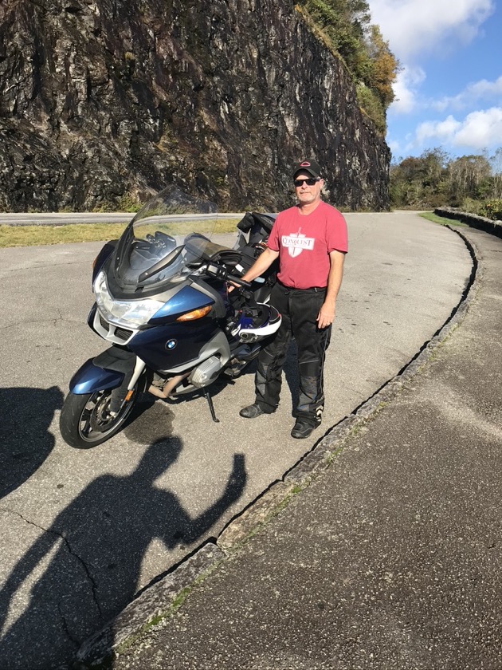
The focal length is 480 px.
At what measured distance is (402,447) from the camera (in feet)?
12.3

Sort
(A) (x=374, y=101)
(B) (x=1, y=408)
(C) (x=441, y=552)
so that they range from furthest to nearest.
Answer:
(A) (x=374, y=101) → (B) (x=1, y=408) → (C) (x=441, y=552)

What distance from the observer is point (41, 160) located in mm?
20531

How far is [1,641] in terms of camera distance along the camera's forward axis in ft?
6.80

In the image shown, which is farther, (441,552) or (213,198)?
(213,198)

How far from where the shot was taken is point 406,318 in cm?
766

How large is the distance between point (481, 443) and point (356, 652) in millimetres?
2374

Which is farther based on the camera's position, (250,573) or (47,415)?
(47,415)

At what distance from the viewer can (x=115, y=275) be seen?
11.1 feet

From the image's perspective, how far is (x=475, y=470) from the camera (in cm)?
352

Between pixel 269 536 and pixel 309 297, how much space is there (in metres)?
1.86

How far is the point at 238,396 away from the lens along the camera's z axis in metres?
4.68

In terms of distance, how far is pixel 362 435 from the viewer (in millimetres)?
3902

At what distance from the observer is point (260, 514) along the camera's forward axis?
286 centimetres

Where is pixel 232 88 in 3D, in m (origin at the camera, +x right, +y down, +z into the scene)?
(-1.29, -16.96, 32.84)

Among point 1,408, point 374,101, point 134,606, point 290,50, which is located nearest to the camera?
point 134,606

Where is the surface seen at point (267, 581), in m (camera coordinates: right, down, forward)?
(0.08, 1.24, 2.42)

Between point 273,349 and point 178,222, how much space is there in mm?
1347

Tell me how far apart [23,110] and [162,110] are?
8.20m

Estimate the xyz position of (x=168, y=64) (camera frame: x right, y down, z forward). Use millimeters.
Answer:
(-4846, -15894, 28062)

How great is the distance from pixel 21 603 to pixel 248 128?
36040mm

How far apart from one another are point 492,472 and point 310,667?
2.18 metres
